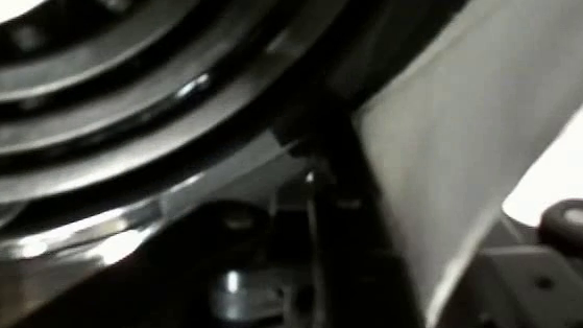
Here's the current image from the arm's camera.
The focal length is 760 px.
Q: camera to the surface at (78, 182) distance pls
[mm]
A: 142
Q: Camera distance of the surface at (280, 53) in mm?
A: 138
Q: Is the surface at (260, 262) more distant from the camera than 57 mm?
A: yes
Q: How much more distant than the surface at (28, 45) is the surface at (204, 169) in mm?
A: 34
